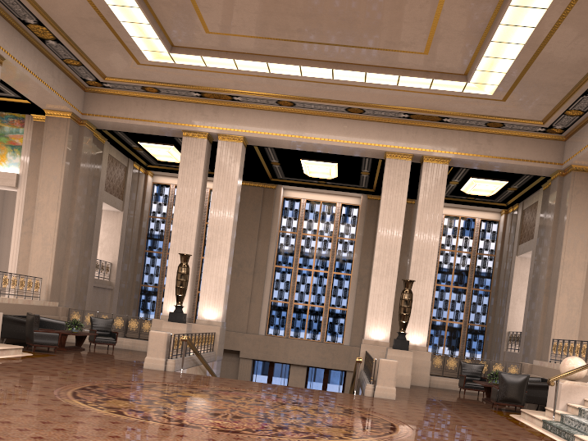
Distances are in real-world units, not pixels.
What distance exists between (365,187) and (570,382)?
14361 mm

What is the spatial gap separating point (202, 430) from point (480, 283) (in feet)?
68.2

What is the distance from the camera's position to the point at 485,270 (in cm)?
2724

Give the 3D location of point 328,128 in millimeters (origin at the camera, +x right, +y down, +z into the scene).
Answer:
(958, -2512, 20701)

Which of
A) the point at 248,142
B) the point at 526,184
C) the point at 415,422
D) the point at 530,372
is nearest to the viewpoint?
the point at 415,422

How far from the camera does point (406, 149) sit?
20.5 m

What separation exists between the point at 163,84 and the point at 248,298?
31.4 feet

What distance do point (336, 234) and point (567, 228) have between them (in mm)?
10196

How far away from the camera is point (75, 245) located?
2116 centimetres

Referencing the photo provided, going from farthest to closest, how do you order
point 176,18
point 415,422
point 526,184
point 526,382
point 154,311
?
point 154,311, point 526,184, point 176,18, point 526,382, point 415,422

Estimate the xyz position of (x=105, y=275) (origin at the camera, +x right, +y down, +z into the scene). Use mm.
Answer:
(-6661, 1958, 25574)

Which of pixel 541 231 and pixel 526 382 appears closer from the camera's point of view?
pixel 526 382

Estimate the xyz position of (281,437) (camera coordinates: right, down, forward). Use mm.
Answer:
(-146, 2532, 8220)

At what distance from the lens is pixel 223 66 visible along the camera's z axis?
60.4 feet

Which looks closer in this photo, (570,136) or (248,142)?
(570,136)

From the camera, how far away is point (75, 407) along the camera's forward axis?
8.59 metres

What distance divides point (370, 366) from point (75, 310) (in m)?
10.4

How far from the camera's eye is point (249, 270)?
27.2m

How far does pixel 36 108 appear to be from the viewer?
20.8 meters

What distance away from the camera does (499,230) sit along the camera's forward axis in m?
27.4

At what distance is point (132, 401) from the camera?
9807 millimetres

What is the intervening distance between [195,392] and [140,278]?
55.1 feet

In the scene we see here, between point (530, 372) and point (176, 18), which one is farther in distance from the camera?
point (530, 372)
